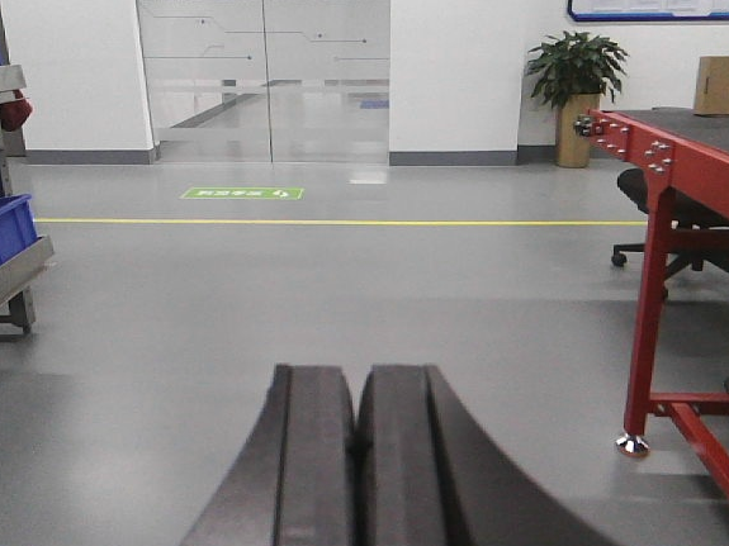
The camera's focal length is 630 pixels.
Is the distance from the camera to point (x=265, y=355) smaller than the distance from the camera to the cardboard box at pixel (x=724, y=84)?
No
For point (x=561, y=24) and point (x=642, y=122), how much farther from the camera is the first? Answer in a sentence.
Point (x=561, y=24) sits deeper in the scene than point (x=642, y=122), by 2.96 meters.
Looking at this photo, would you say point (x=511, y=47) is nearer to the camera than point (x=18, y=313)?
No
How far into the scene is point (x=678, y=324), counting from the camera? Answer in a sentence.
Point (x=678, y=324) is at a depth of 2.24 meters.
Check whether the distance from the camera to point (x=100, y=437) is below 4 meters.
Yes
